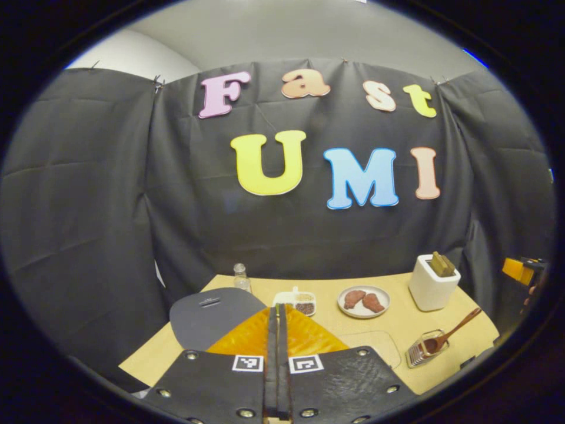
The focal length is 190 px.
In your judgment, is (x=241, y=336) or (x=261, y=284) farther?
(x=261, y=284)

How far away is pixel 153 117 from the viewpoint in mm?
815

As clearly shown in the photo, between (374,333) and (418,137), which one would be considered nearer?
(374,333)

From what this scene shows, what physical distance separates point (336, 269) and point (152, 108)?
62.20 inches

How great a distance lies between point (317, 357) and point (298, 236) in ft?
2.647

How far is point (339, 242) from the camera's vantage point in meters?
0.862

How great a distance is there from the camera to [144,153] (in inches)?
33.15

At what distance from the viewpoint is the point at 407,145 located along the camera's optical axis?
77.6cm

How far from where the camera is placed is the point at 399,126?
76.2cm

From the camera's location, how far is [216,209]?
2.877 feet

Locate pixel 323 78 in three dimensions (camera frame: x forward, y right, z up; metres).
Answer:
(0.753, 0.228, 0.825)

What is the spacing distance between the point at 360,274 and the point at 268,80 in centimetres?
127.2

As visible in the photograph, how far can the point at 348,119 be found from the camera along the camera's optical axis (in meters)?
0.782

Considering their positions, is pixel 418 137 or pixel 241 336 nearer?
pixel 241 336

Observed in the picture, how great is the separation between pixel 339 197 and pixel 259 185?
376 mm

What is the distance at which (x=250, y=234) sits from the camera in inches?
34.63

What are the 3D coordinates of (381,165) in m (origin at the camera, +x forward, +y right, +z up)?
(0.801, 0.480, 0.261)
